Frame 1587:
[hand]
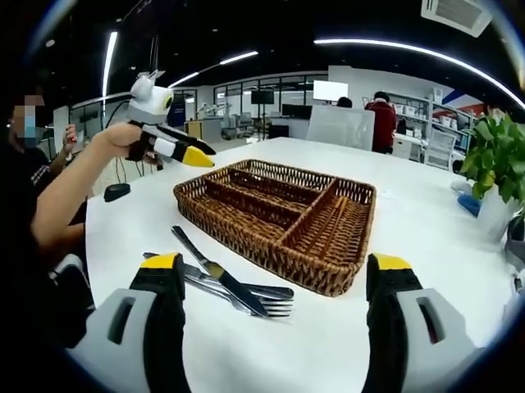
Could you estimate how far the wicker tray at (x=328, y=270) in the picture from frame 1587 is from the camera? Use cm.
approx. 15 cm

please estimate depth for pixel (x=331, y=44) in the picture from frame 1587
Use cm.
approx. 261 cm

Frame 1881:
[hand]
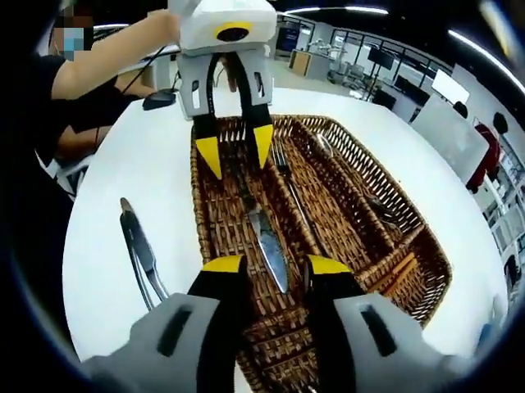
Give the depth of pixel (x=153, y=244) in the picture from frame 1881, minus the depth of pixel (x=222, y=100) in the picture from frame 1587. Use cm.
-494 cm

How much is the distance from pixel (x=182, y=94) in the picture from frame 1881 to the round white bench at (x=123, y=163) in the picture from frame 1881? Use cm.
approx. 20 cm

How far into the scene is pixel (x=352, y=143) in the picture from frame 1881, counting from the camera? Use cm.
approx. 27 cm

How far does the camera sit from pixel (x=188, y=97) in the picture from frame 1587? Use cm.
approx. 493 cm

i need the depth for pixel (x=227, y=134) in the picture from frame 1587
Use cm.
approx. 477 cm

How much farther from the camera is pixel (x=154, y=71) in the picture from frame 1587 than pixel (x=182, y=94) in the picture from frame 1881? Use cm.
34 cm

